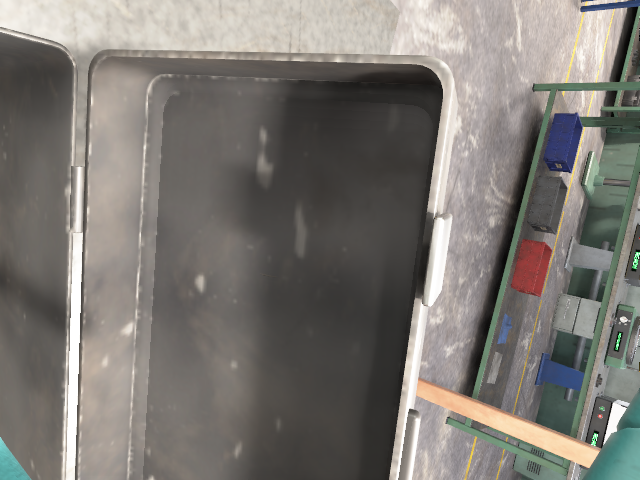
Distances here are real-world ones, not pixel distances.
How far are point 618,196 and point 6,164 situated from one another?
23.364ft

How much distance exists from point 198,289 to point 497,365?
373.5 cm

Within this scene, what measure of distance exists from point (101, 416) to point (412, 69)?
29.5cm

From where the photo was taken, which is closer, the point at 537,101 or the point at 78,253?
the point at 78,253

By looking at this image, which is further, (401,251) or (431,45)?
(431,45)

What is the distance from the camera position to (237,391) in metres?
0.32

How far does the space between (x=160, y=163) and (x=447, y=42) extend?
98.33 inches

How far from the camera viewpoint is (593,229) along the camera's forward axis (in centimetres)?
623.5

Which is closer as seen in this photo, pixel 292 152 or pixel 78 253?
pixel 292 152

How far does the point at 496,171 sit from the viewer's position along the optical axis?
11.145 ft

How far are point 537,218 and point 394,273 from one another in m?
3.63

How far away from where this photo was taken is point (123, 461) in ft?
1.16

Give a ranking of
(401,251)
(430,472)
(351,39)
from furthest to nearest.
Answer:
(430,472), (351,39), (401,251)

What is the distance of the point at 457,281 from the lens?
3192mm

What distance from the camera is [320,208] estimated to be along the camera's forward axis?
28.8 cm

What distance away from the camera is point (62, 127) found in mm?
283

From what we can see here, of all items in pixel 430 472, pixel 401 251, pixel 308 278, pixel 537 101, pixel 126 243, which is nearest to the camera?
pixel 401 251

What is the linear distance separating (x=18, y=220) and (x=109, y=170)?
0.08 m

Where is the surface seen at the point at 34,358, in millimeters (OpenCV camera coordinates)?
(-192, 80, 321)

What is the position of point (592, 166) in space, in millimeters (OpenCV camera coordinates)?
(3284, -886, 5755)

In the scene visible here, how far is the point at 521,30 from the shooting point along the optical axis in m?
3.29

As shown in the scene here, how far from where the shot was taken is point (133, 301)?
337mm

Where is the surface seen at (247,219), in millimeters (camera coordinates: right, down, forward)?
(-47, -13, 306)
